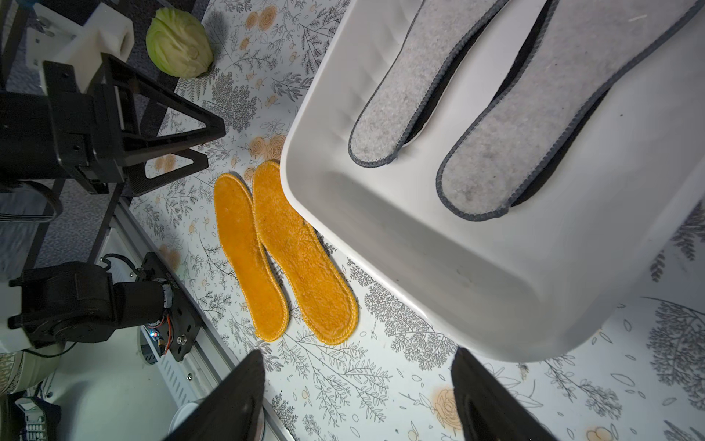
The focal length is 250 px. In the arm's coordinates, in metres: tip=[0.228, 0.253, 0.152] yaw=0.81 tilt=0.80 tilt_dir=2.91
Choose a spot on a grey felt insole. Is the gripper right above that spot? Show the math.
Grey felt insole: at (598, 35)
Spot straight below the gripper: (430, 315)
Gap right in the picture ≈ 0.130 m
Gap up in the picture ≈ 0.186 m
Picture right, in the arm's axes = (cos(yaw), sin(yaw)) = (cos(0.81), sin(0.81)) = (0.689, 0.724)
Picture up, in the arm's axes = (-sin(yaw), cos(yaw)) = (-0.724, 0.689)
Move = gap right × picture right + gap up × picture up = 0.130 × (0.689, 0.724) + 0.186 × (-0.724, 0.689) = (-0.045, 0.222) m
Goal = tip + move = (0.228, 0.253) + (-0.045, 0.222) = (0.183, 0.475) m
Length of the move = √((-0.045)² + 0.222²) = 0.227 m
Lined up (within 0.02 m)? 0.227 ≥ 0.02, so no
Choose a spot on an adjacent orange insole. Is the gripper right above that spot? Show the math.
Adjacent orange insole: at (287, 235)
Spot straight below the gripper: (430, 315)
Gap right in the picture ≈ -0.162 m
Gap up in the picture ≈ 0.076 m
Picture right, in the arm's axes = (cos(yaw), sin(yaw)) = (cos(0.81), sin(0.81)) = (0.689, 0.724)
Picture up, in the arm's axes = (-sin(yaw), cos(yaw)) = (-0.724, 0.689)
Move = gap right × picture right + gap up × picture up = -0.162 × (0.689, 0.724) + 0.076 × (-0.724, 0.689) = (-0.167, -0.065) m
Goal = tip + move = (0.228, 0.253) + (-0.167, -0.065) = (0.061, 0.188) m
Length of the move = √((-0.167)² + (-0.065)²) = 0.179 m
Lined up (within 0.02 m)? 0.179 ≥ 0.02, so no
